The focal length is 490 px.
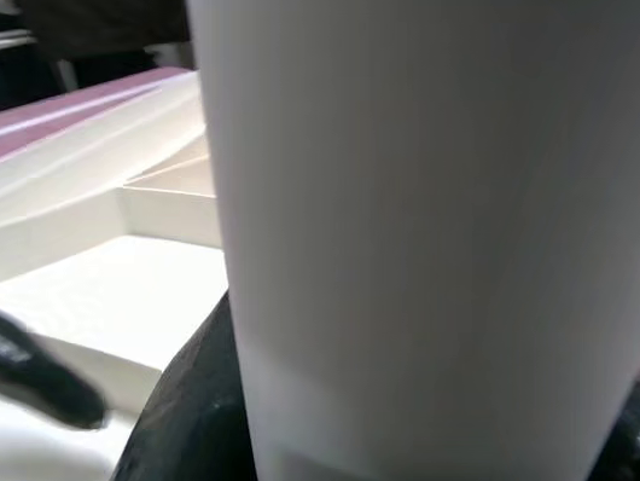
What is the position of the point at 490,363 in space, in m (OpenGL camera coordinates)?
(0.018, -0.012, -0.049)

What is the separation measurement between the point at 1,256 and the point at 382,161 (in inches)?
11.67

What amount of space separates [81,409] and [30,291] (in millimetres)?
160

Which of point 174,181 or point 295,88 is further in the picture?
point 174,181

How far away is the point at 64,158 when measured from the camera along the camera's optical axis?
36.6 cm

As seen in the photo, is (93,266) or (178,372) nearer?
(178,372)

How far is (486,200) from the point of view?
0.133ft

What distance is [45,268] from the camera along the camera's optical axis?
288mm

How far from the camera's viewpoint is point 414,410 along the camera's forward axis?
2.09 inches

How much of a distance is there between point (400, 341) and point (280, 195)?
0.019 m

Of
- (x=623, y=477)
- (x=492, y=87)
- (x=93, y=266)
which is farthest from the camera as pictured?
(x=93, y=266)

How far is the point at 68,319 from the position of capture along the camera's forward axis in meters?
0.250

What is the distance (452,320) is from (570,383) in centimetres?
1.7

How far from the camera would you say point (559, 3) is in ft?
0.113

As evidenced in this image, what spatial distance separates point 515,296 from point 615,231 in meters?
0.011

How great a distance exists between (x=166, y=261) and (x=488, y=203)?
0.907ft

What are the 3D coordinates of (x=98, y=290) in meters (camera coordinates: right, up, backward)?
(-0.122, -0.027, -0.271)

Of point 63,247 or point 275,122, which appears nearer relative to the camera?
point 275,122

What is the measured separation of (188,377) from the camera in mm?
60

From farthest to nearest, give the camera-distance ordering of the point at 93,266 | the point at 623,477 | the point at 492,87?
the point at 93,266
the point at 623,477
the point at 492,87

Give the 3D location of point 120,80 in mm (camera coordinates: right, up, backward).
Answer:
(-285, 229, -691)

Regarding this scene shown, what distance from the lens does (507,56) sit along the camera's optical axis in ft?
0.118

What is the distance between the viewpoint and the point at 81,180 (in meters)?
0.349
